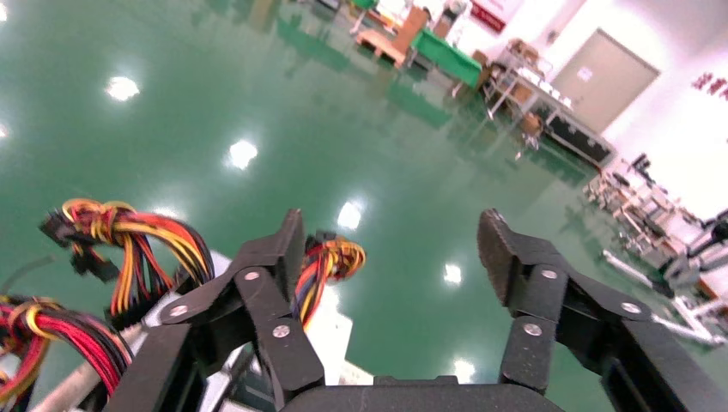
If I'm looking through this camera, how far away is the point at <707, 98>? 576 cm.
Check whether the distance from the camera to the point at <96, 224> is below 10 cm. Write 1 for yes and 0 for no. 0
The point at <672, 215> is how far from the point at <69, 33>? 612 cm.
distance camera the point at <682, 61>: 645 cm.
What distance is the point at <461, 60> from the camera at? 522 cm.
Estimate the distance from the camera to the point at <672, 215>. 464 cm.
